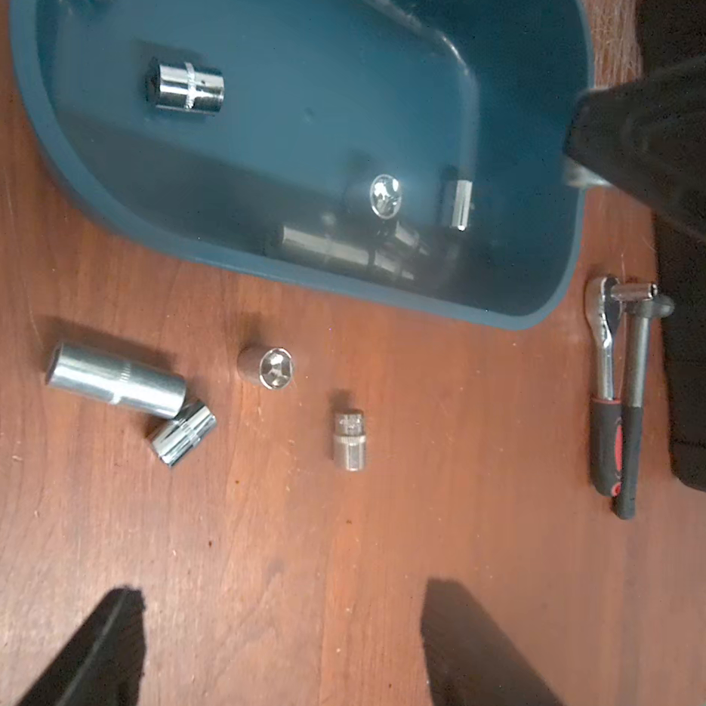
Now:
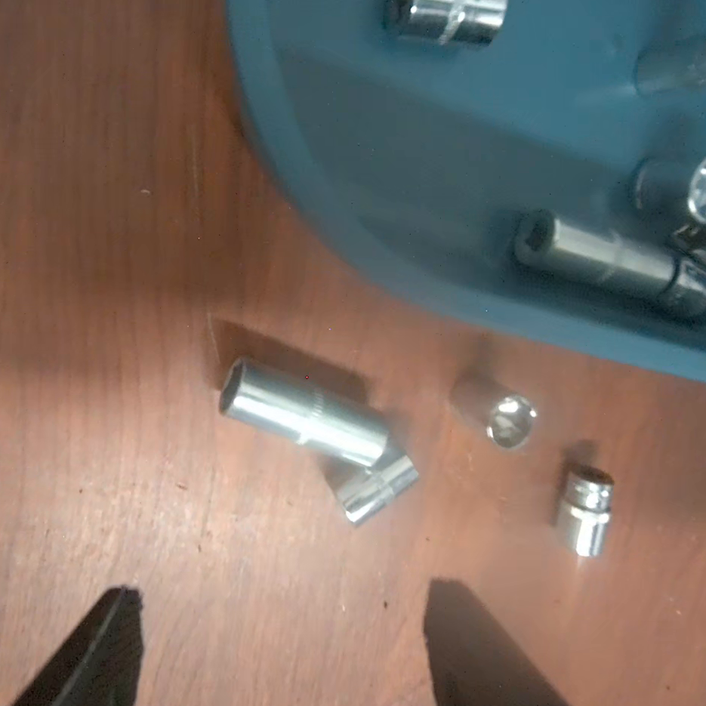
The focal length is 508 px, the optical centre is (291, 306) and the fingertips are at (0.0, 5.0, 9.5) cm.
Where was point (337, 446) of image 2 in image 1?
[146, 401]
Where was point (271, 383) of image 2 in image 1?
[86, 356]
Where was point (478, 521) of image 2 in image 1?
[274, 462]
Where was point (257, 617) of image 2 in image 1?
[98, 572]
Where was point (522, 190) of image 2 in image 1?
[263, 209]
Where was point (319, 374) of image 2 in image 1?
[128, 351]
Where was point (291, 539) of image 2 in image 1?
[121, 496]
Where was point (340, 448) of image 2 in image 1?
[149, 403]
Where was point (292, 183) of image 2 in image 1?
[80, 193]
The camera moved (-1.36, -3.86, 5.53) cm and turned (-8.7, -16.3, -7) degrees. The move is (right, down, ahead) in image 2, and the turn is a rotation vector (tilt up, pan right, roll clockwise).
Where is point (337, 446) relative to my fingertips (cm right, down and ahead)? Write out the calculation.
In image 1: (146, 401)
Lens distortion: small
Corrected for the turn = (146, 401) rotated by (8.7, 16.3, 7) degrees = (290, 312)
Parallax in y = 312 − 446 = -134 px
Pixels from centre = 312 − 306 = 6 px
Depth = (focal length × move down − pixels from centre × move ahead) / parallax = (508 × (-3.86) − 6 × 5.53) / (-134) = (-1960.88 − 33.18) / (-134) = -1994.06 / (-134) = 14.9 cm
Right of the camera ≈ 1.4 cm
Down from the camera ≈ 3.9 cm
From the fingertips = (right, down, depth) − fingertips = (1.4, 3.9, 14.9) − (0.0, 5.0, 9.5) = (1.4, -1.1, 5.4) cm
Would closing now pinch that exact spot? no
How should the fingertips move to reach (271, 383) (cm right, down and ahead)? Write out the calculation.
In image 1: (86, 356)
Lens distortion: small
Corrected for the turn = (86, 356) rotated by (8.7, 16.3, 7) degrees = (241, 262)
Parallax in y = 262 − 383 = -121 px
Pixels from centre = 262 − 306 = -44 px
Depth = (focal length × move down − pixels from centre × move ahead) / parallax = (508 × (-3.86) − (-44) × 5.53) / (-121) = (-1960.88 − (-243.32)) / (-121) = -1717.56 / (-121) = 14.2 cm
Right of the camera ≈ -0.6 cm
Down from the camera ≈ 2.0 cm
From the fingertips = (right, down, depth) − fingertips = (-0.6, 2.0, 14.2) − (0.0, 5.0, 9.5) = (-0.6, -3.0, 4.7) cm
Would closing now pinch that exact spot? no
